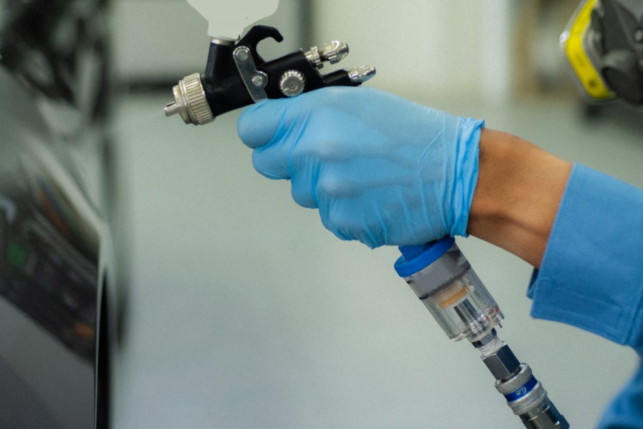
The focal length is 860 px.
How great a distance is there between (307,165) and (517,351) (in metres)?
1.50

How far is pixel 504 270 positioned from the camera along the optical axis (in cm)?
273

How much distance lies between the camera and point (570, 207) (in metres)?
0.74

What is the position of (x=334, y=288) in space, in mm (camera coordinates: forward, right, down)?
(2550, 37, 216)

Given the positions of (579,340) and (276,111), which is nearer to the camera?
(276,111)

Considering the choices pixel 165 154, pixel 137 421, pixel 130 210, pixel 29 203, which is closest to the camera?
pixel 29 203

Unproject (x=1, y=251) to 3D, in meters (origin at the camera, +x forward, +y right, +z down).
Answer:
(0.66, -0.25, 0.03)

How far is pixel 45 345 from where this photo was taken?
2.15 ft

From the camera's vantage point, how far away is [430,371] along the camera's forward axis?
2.03m

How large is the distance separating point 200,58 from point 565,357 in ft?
15.1

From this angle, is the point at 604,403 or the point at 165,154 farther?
the point at 165,154

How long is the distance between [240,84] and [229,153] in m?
3.67

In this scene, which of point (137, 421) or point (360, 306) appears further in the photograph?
point (360, 306)

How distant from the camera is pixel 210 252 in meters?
2.82

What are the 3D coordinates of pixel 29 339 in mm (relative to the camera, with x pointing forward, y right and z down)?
(643, -222, 95)

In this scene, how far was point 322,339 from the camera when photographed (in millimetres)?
2190

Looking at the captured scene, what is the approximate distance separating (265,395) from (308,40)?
15.3ft

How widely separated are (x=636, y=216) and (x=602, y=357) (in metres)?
1.51

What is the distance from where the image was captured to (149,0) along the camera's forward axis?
604 centimetres

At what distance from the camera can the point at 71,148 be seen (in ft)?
4.06

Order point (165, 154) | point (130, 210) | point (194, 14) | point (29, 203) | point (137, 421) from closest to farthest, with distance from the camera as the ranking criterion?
1. point (29, 203)
2. point (137, 421)
3. point (130, 210)
4. point (165, 154)
5. point (194, 14)

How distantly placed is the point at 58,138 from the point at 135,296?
1.41 meters

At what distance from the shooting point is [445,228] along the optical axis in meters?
0.77
